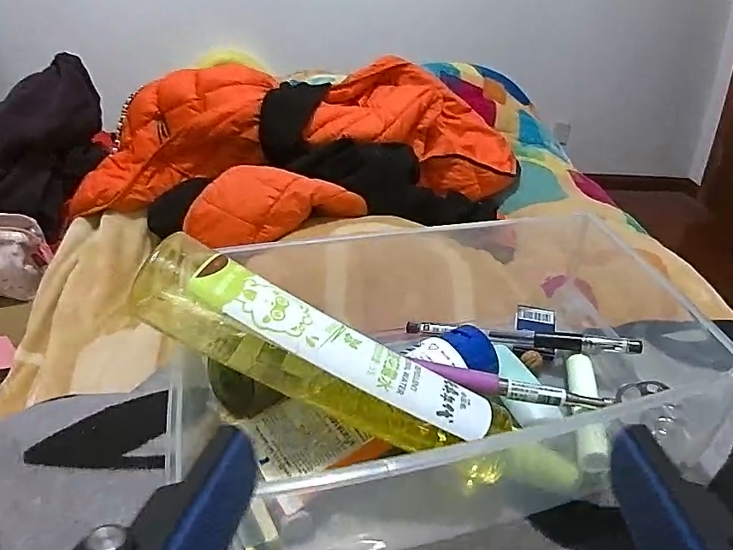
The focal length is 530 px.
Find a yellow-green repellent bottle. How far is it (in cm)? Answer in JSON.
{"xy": [188, 290], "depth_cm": 18.8}
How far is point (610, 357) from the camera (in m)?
0.302
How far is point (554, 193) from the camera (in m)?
0.826
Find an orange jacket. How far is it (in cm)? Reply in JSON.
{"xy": [193, 124], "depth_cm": 65.3}
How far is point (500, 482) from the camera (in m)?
0.202
